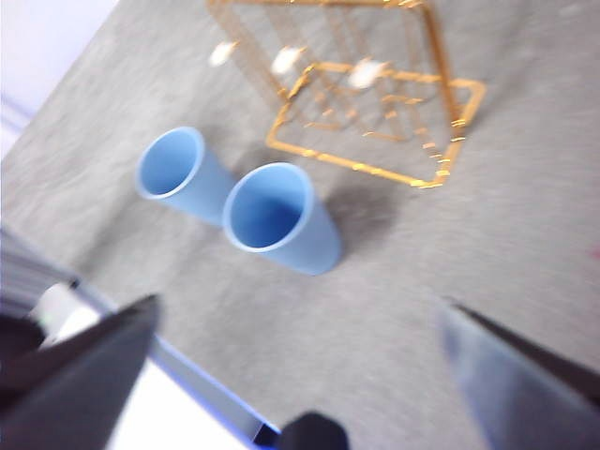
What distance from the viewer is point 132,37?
0.772m

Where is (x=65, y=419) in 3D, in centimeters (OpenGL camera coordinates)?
(-4.9, -4.0, -8.6)

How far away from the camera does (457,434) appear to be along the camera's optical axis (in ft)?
1.060

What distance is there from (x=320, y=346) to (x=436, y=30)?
28.0 centimetres

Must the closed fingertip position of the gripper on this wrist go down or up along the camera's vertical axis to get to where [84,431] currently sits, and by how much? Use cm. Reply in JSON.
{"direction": "down", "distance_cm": 2.0}

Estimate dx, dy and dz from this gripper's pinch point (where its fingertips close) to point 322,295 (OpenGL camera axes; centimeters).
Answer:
(1.4, -4.5, -28.0)

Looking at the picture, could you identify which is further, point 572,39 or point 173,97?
point 173,97

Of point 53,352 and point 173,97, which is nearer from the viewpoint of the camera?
point 53,352

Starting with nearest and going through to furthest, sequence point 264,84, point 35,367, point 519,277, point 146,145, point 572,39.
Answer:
point 35,367 → point 519,277 → point 572,39 → point 264,84 → point 146,145

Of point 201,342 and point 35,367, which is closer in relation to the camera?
point 35,367

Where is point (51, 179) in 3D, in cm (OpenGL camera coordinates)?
(-41.7, 7.2, -69.1)

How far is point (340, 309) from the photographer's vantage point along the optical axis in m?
0.400

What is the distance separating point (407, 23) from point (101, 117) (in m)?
0.503

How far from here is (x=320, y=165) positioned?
1.575 feet

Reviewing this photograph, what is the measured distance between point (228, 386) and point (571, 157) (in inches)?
14.95

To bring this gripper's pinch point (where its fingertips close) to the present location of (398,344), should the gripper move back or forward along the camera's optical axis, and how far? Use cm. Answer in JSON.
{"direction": "forward", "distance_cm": 23.3}

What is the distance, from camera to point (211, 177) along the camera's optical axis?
0.436 m

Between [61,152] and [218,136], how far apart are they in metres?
0.324

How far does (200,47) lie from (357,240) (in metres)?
0.445

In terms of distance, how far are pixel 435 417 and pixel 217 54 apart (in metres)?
0.364

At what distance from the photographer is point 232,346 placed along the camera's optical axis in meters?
0.431

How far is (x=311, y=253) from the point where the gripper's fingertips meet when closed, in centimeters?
23.8

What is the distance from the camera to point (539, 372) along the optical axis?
0.090 m

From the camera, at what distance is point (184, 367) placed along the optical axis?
17.74 inches

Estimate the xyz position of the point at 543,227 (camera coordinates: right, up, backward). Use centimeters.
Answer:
(19.8, -0.3, -35.8)

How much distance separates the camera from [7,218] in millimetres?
697

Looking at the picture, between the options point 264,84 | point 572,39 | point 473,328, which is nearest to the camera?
point 473,328
